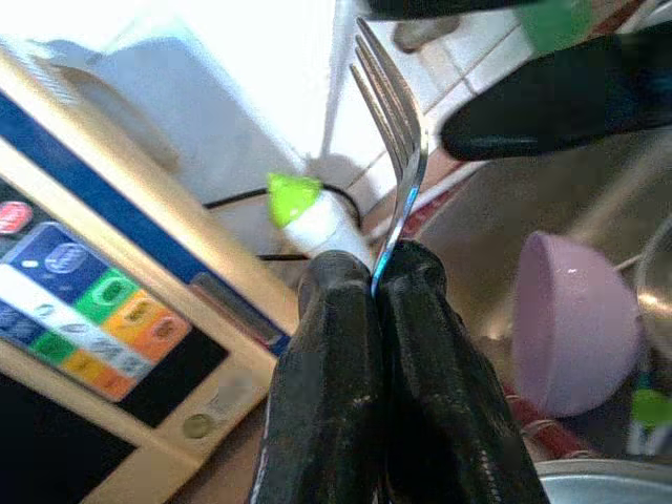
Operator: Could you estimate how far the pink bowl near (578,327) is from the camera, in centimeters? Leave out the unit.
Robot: 26.5
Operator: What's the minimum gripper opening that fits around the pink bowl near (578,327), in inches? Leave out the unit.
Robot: 4.0
